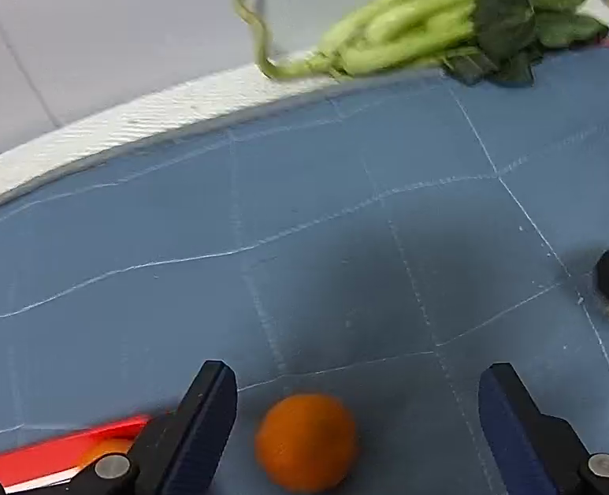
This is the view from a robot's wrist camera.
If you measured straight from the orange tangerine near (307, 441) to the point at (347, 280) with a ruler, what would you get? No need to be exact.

8 cm

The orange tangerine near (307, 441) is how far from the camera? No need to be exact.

15 cm

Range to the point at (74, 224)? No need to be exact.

25 cm

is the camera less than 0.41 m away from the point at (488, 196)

yes

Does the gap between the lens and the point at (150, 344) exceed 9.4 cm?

yes

